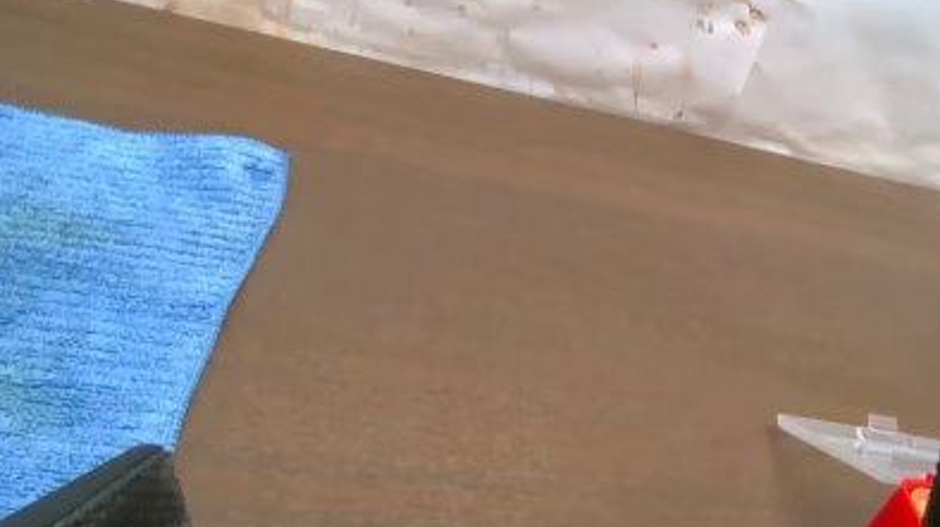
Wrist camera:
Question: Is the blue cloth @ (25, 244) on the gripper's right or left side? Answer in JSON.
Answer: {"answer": "left"}

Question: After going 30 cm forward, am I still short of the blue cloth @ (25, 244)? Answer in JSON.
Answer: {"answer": false}

